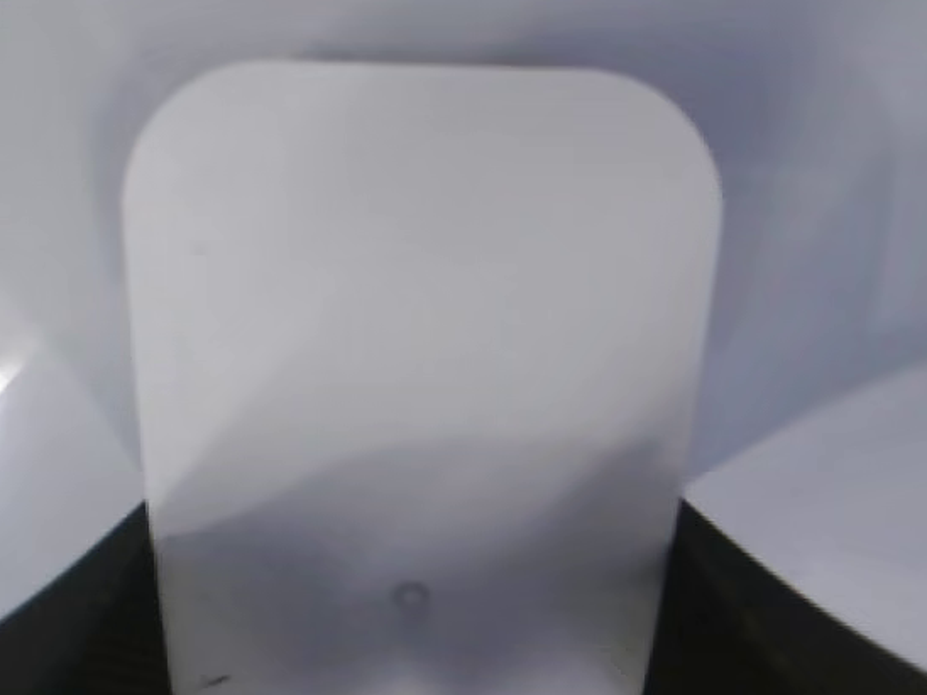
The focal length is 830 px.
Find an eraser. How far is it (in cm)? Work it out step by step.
Position in the image: (420, 408)
Edges: (141, 428), (689, 428)
Size in the image = 689 - 141 = 548 px
Physical size ≈ 6.0 cm
Distance = focal length * physical size / size in the image = 830 * 6.0 / 548 = 9.1 cm
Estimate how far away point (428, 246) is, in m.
0.085
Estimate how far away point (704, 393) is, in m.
0.136
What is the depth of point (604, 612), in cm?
10.1
